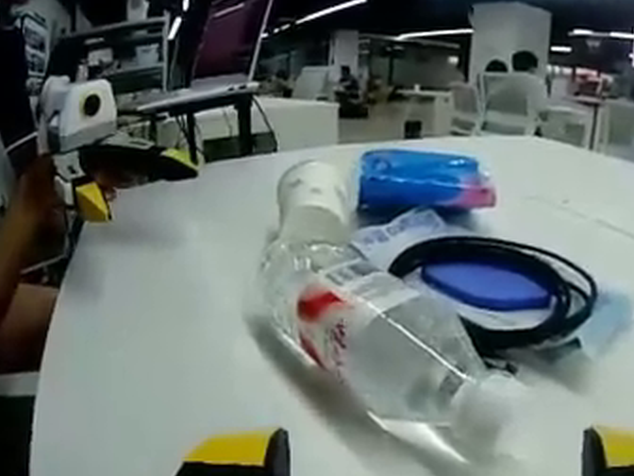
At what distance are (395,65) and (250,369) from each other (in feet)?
18.358

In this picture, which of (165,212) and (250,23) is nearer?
(165,212)

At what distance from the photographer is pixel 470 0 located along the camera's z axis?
450.9 centimetres

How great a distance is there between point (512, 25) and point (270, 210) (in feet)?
17.158

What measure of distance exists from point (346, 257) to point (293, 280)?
3.2cm

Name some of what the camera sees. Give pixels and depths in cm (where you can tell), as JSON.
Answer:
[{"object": "bottle", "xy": [376, 344], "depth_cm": 16.1}, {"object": "cable", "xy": [565, 308]}, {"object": "laptop", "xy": [227, 36], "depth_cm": 84.7}]

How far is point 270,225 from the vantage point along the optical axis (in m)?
0.429

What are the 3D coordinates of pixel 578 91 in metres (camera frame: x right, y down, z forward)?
(2.373, -1.457, 3.043)

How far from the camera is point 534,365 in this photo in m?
0.194

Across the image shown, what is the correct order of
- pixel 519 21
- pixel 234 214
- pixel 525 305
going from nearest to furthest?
pixel 525 305
pixel 234 214
pixel 519 21

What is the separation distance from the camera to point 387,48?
508.7cm

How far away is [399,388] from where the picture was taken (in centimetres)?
15.5

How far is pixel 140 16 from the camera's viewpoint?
3.752 m

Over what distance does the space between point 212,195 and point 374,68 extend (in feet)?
17.233

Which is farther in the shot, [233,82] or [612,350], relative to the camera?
[233,82]

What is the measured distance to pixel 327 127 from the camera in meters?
2.113

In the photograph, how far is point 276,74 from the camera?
5280 mm

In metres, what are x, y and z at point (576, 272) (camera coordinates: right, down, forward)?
(0.180, 0.024, 0.238)
